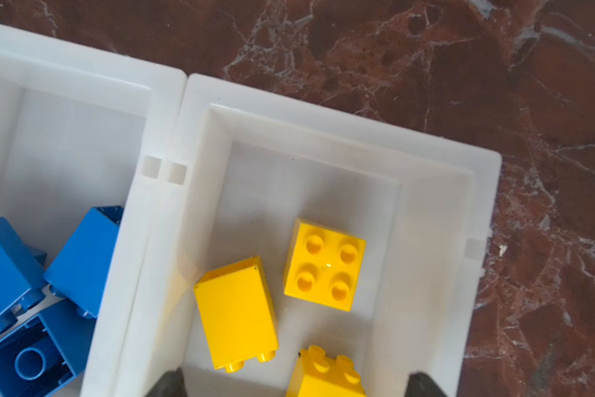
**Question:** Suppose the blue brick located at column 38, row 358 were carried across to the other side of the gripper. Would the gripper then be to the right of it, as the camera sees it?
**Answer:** No

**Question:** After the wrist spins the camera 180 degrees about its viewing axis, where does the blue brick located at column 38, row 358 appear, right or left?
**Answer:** Right

